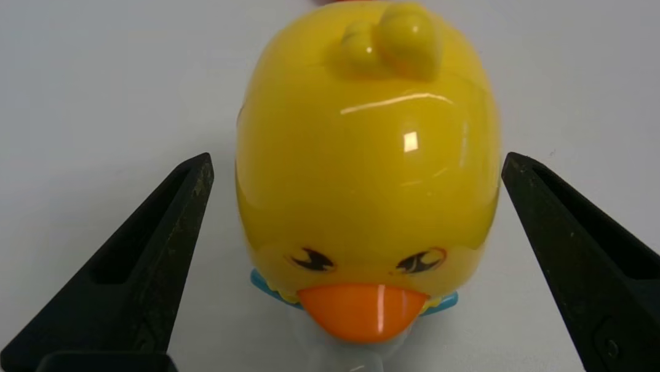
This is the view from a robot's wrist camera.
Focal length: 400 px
Give the 3D distance separating pixel (652, 15) and pixel (42, 139).
1: 149.0cm 2: 68.9cm 3: 31.9cm
3: 31.9cm
Is pixel (130, 129) nearer the camera than pixel (453, 258) is?
1: Yes 2: No
2: No
I want to know how far pixel (453, 258) is from pixel (214, 81).
1: 16.8cm 2: 9.0cm 3: 4.8cm 4: 31.4cm
1: 16.8cm
Compare the depth of pixel (214, 81) and pixel (550, 342); which is closer to the camera?
1: pixel (214, 81) 2: pixel (550, 342)
2: pixel (550, 342)
Please give distance of pixel (550, 342) from pixel (130, 129).
1: 95.6cm 2: 44.1cm 3: 207.3cm 4: 20.3cm
4: 20.3cm
Depth of pixel (42, 139) from the viewer?
1: 19.1cm 2: 40.5cm
1: 19.1cm
